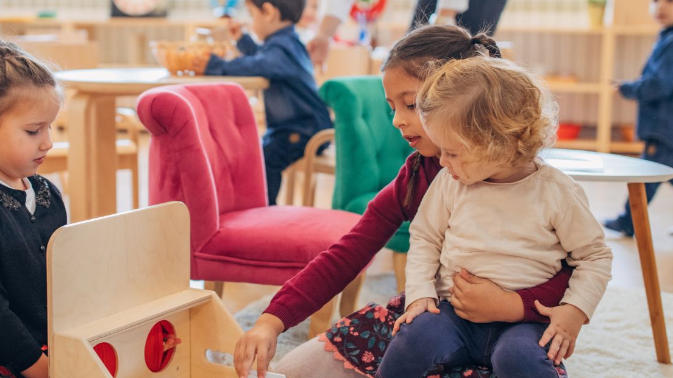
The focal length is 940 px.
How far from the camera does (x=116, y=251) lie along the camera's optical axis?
1542 mm

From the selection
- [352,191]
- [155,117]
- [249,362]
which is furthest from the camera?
[352,191]

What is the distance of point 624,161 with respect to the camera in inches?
87.2

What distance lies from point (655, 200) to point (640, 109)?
913 mm

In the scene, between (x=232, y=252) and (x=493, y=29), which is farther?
(x=493, y=29)

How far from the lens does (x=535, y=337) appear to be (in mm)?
1535

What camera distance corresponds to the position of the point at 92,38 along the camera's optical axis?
21.1 feet

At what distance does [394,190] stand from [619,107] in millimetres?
4535

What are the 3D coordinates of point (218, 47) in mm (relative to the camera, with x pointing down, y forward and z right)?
(-410, 2709, -342)

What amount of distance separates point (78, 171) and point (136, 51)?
12.3ft

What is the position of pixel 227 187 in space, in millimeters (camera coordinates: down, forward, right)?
(-3, 2185, -253)

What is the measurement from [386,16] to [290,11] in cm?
310

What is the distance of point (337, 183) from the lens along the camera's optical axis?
8.07 feet

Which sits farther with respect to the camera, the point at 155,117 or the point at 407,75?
the point at 155,117

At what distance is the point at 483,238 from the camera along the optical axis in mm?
1589

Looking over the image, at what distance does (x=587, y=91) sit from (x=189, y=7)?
265 centimetres

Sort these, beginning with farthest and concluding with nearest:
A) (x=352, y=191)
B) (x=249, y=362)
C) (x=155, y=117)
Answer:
1. (x=352, y=191)
2. (x=155, y=117)
3. (x=249, y=362)

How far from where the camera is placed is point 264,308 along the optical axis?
2405 mm

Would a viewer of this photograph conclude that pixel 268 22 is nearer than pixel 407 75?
No

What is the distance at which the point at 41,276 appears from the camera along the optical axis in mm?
1611

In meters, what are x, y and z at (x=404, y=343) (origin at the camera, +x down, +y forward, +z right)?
(0.25, 1.55, 0.11)

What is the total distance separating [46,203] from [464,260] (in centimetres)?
75

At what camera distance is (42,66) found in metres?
1.64
